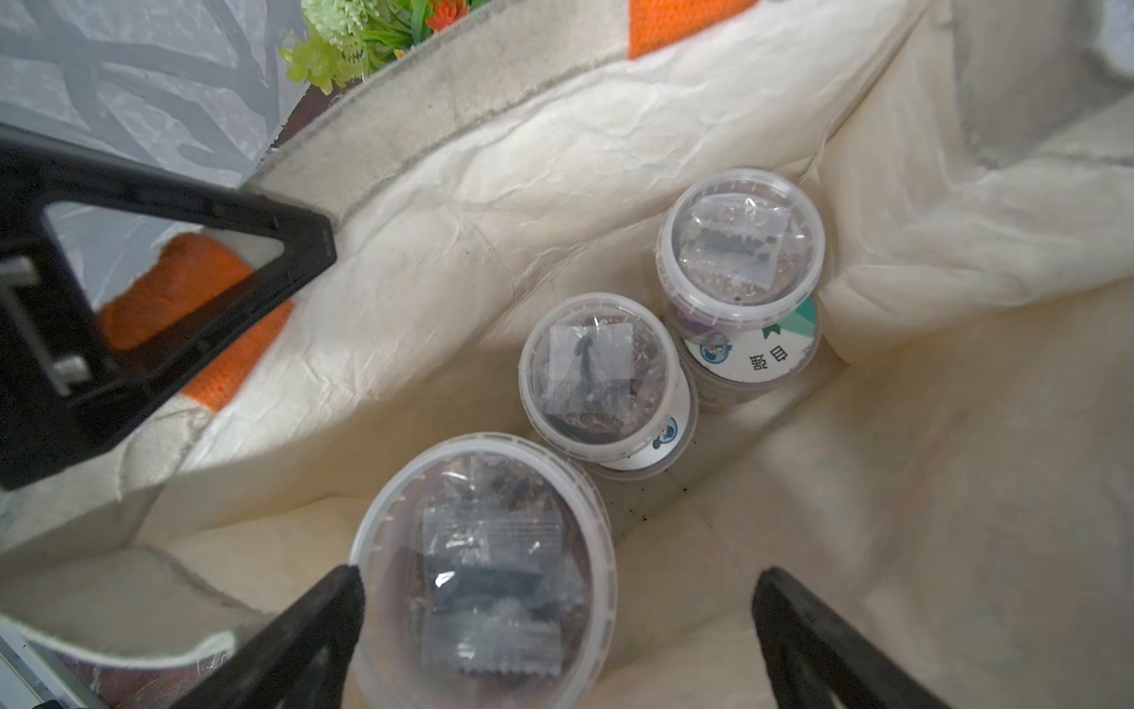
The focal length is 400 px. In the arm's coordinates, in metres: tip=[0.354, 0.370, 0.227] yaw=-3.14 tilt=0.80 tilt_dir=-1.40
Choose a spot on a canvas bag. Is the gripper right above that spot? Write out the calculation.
Canvas bag: pixel (573, 141)
Where the gripper would land: (560, 580)
Error right in the image ≈ 0.003 m
Error up in the image ≈ 0.132 m
Image right, in the arm's axes = (cos(yaw), sin(yaw)) = (cos(-3.14), sin(-3.14)) = (-1.000, -0.002)
Image up, in the arm's axes = (-sin(yaw), cos(yaw)) = (0.002, -1.000)
Move = error right × image right + error up × image up = 0.003 × (-1.000, -0.002) + 0.132 × (0.002, -1.000) = (-0.003, -0.132) m
Target = tip + move = (0.354, 0.370) + (-0.003, -0.132) = (0.351, 0.238) m
Length of the move = √((-0.003)² + (-0.132)²) = 0.132 m
Lined up (within 0.02 m)? 0.132 ≥ 0.02, so no
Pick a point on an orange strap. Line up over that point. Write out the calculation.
Orange strap: pixel (195, 272)
Where the gripper would land: (560, 580)
Error right in the image ≈ -0.097 m
Error up in the image ≈ 0.072 m
Image right, in the arm's axes = (cos(yaw), sin(yaw)) = (cos(-3.14), sin(-3.14)) = (-1.000, -0.002)
Image up, in the arm's axes = (-sin(yaw), cos(yaw)) = (0.002, -1.000)
Move = error right × image right + error up × image up = -0.097 × (-1.000, -0.002) + 0.072 × (0.002, -1.000) = (0.097, -0.072) m
Target = tip + move = (0.354, 0.370) + (0.097, -0.072) = (0.451, 0.298) m
Length of the move = √(0.097² + (-0.072)²) = 0.121 m
Lined up before the move (within 0.02 m)? 0.121 ≥ 0.02, so no
